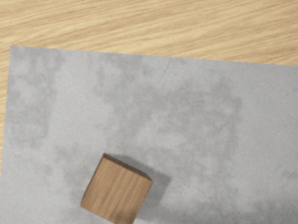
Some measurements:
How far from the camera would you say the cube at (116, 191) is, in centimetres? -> 27.8 cm
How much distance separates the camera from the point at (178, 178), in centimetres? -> 33.2 cm
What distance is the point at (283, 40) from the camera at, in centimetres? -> 34.9 cm
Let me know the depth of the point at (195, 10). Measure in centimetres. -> 33.9 cm
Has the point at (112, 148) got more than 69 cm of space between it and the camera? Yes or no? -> No
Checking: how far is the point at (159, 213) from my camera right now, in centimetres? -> 32.8 cm
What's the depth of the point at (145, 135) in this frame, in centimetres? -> 32.9 cm
